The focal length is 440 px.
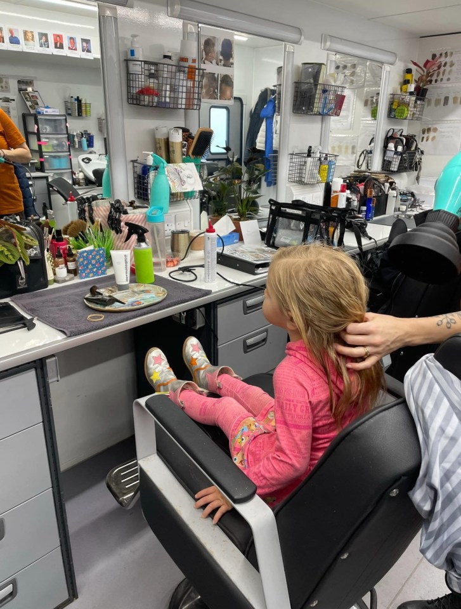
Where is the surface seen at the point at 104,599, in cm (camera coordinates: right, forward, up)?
(-43, 152, -102)

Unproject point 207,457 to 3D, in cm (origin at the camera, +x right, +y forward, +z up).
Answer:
(-5, 90, -31)

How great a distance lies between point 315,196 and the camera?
122 inches

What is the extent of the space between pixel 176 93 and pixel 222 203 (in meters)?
0.63

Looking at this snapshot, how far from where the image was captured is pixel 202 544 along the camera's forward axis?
97 centimetres

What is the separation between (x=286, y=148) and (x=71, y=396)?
194 cm

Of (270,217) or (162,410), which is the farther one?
(270,217)

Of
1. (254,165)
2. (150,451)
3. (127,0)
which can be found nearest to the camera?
(150,451)

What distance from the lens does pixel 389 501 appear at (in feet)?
2.20

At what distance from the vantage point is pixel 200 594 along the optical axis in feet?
3.39

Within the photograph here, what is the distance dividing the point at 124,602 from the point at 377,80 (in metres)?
3.67

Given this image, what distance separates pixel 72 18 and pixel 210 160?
95 centimetres

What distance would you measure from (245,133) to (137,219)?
3.58 feet

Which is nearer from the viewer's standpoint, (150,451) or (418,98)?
(150,451)

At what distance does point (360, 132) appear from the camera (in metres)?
3.48

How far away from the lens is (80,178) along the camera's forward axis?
196 cm

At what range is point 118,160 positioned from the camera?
2.01 meters

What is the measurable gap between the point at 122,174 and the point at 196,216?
19.0 inches

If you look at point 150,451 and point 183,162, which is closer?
point 150,451

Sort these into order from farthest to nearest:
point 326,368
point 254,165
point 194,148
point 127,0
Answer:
point 254,165
point 194,148
point 127,0
point 326,368

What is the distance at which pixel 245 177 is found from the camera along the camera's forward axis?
2.66 metres

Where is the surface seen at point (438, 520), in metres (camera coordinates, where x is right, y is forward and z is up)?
(0.32, 0.68, -0.33)

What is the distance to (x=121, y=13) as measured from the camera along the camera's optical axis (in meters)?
1.84
